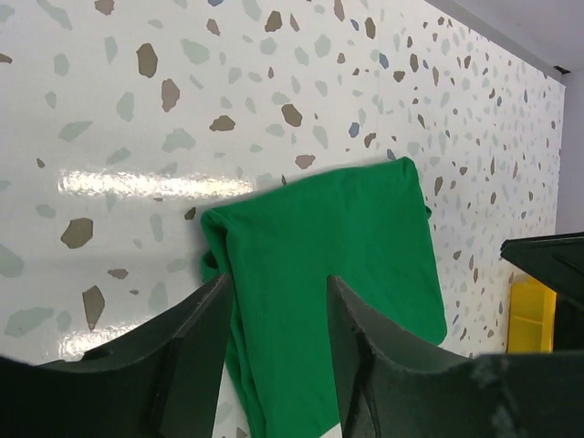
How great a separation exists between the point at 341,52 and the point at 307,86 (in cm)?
5.3

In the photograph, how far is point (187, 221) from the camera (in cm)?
24.0

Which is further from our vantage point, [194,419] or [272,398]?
[272,398]

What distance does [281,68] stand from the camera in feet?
0.91

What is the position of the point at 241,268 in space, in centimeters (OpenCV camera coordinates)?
(-3.7, 3.0, 23.1)

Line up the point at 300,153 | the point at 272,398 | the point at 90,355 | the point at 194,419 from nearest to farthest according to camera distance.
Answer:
the point at 90,355
the point at 194,419
the point at 272,398
the point at 300,153

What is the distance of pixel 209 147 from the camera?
9.68 inches

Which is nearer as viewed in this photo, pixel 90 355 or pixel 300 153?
pixel 90 355

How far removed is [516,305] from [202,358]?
586mm

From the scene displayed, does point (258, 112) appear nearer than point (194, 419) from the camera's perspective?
No

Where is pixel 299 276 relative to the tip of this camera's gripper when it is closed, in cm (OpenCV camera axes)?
(1.0, 1.7, 12.2)

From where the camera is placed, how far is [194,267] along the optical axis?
0.25 metres

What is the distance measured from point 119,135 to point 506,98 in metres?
0.52

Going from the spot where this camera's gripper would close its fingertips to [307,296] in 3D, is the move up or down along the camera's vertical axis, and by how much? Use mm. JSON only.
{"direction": "down", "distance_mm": 33}

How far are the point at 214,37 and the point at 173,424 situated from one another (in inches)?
9.51

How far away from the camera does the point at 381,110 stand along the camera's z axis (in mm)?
349

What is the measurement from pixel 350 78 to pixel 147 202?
0.686 ft

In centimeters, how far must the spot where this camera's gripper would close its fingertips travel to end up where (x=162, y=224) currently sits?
11.7

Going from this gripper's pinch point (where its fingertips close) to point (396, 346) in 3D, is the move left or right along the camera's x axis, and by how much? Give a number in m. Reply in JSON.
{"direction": "right", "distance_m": 0.029}

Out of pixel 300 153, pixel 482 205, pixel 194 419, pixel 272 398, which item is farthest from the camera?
pixel 482 205

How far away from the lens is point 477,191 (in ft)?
1.55

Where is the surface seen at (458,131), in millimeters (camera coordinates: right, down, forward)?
(197, -111, 434)

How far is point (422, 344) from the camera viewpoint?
7.9 cm

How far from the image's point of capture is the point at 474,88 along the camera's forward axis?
449 millimetres

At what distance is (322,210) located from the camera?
297 millimetres

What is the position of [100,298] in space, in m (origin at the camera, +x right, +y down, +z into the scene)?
(-0.118, 0.046, 0.212)

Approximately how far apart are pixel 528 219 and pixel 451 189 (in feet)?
0.79
